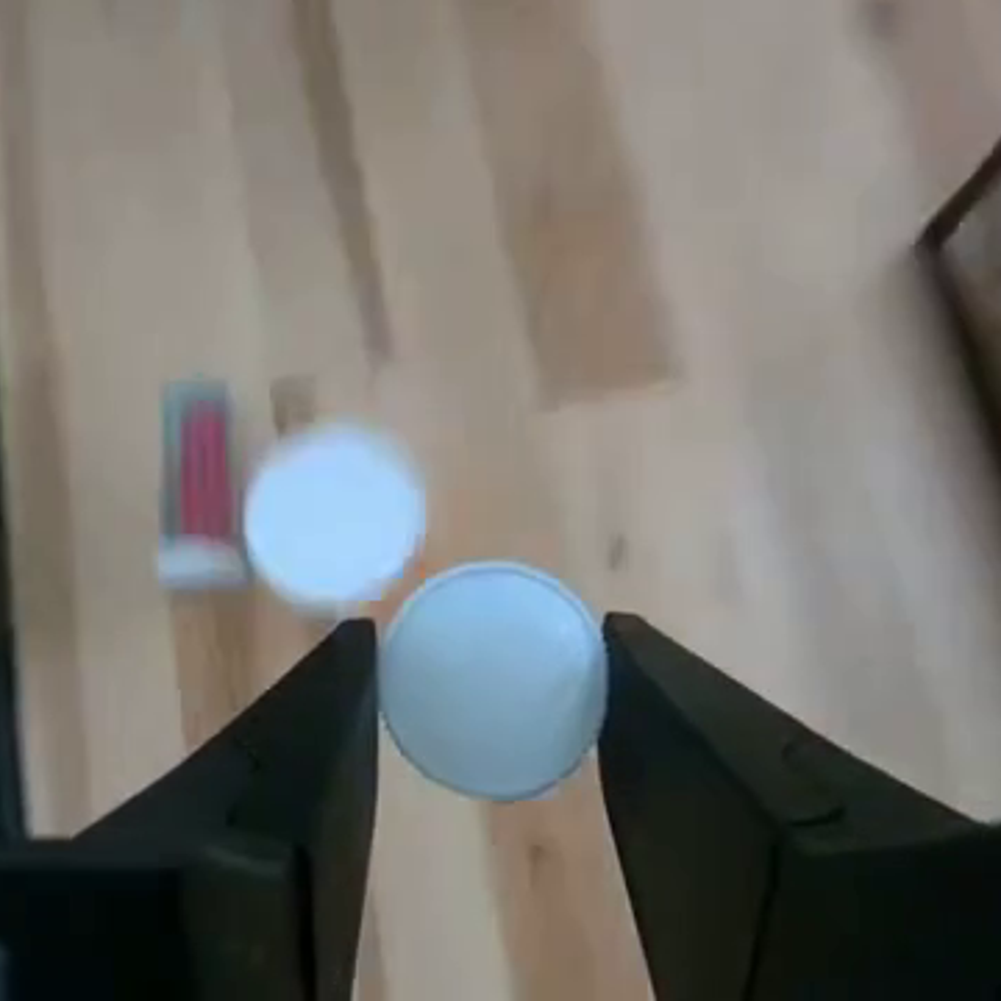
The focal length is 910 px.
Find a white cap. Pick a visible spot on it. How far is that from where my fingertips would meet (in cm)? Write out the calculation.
Where the fingertips would meet: pixel (479, 658), depth ≈ 10.9 cm
White cap: pixel (496, 682), depth ≈ 9.6 cm
Forward = object depth − fingertip depth = 9.6 − 10.9 = -1.3 cm
Right of the fingertips ≈ 0.1 cm
Down from the fingertips ≈ 0.0 cm
Straight-line distance = √(forward² + right² + down²) = √((-1.3)² + 0.1² + 0.0²) = 1.3 cm
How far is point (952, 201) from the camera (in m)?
0.27
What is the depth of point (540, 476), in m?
0.28
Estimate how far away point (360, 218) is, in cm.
30.4
